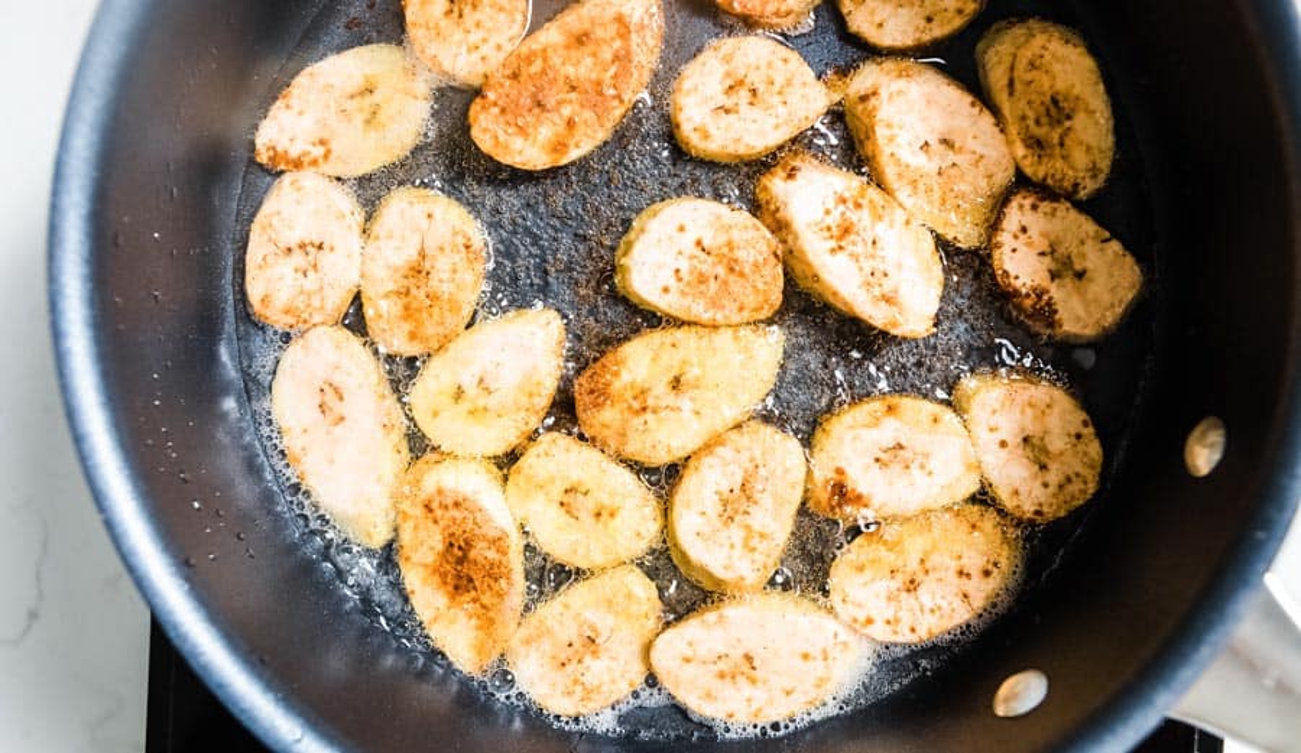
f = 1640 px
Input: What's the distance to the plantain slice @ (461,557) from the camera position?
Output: 40.6 cm.
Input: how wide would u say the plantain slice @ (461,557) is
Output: 3.1 cm.
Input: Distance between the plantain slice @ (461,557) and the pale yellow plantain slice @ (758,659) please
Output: 7.7 cm.
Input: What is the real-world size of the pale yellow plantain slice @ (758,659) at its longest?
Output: 5.4 cm.
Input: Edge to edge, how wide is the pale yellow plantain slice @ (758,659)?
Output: 3.1 cm.
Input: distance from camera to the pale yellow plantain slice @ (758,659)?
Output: 40.5 cm.
